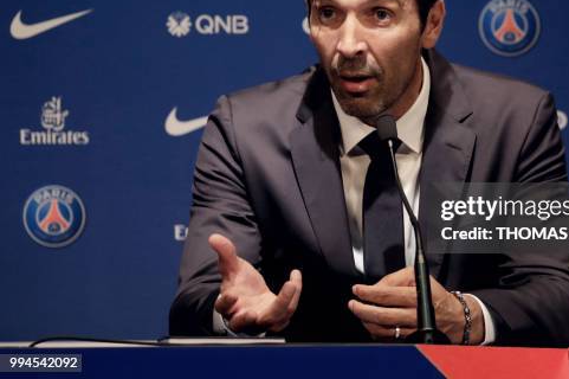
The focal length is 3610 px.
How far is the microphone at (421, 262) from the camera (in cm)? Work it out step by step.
Edge pixels: (386, 114), (429, 343)
Actual size across the line of sight ≈ 23.9 cm
Apparent size = √((429 − 386)² + (343 − 114)²) = 233 px
Depth = focal length × actual size / apparent size = 3610 × 23.9 / 233 = 370.3 cm
